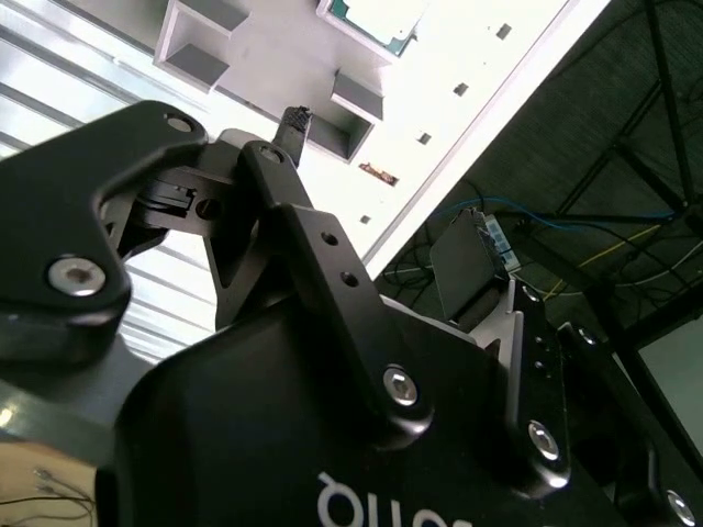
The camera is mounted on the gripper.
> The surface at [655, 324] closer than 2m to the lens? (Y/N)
Y
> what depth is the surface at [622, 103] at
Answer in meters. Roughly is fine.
About 1.06m from the camera.
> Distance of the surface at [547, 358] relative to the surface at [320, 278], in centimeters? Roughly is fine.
About 6cm apart.
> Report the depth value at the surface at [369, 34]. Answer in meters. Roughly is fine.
Depth: 0.25m.
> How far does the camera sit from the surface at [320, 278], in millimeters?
About 81mm.
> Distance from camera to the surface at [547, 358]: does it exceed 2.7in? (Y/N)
Y
